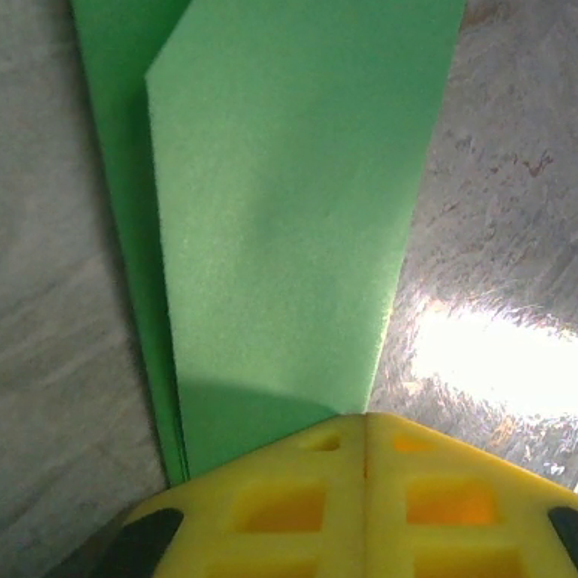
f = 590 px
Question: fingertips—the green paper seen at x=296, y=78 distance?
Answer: 0.059 m

